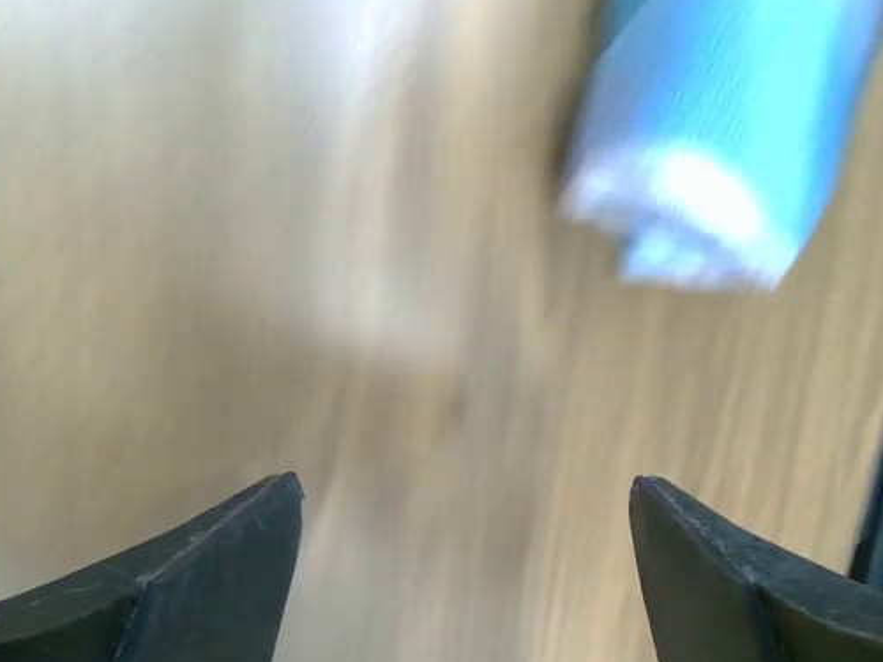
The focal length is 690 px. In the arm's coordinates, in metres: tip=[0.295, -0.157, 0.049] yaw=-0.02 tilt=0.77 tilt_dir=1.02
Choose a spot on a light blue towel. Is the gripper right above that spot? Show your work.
Light blue towel: at (721, 101)
Spot straight below the gripper: (406, 442)
Error right in the image ≈ 0.057 m
Error up in the image ≈ 0.080 m
Image right, in the arm's axes = (cos(yaw), sin(yaw)) = (cos(-0.02), sin(-0.02)) = (1.000, -0.020)
Image up, in the arm's axes = (-sin(yaw), cos(yaw)) = (0.020, 1.000)
Move = error right * image right + error up * image up = 0.057 * (1.000, -0.020) + 0.080 * (0.020, 1.000) = (0.059, 0.079) m
Target = tip + move = (0.295, -0.157) + (0.059, 0.079) = (0.354, -0.078) m
Length of the move = sqrt(0.059^2 + 0.079^2) = 0.099 m
Lined up (within 0.02 m)? 0.099 >= 0.02, so no
